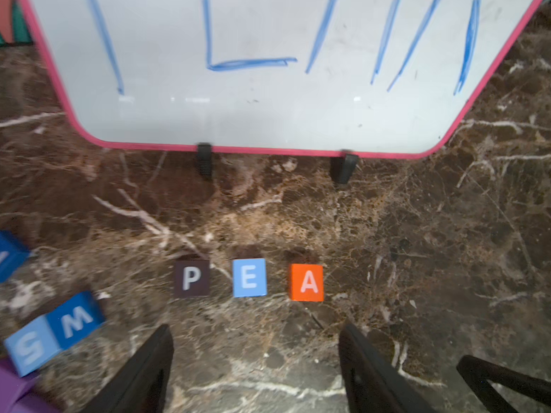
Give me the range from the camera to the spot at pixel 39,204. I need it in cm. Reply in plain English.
Around 20 centimeters.
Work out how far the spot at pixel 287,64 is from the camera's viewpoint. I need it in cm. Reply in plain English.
Approximately 18 centimeters.
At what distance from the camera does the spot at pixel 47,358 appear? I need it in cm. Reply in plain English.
About 17 centimeters.
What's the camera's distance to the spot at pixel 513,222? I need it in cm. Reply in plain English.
Close to 29 centimeters.
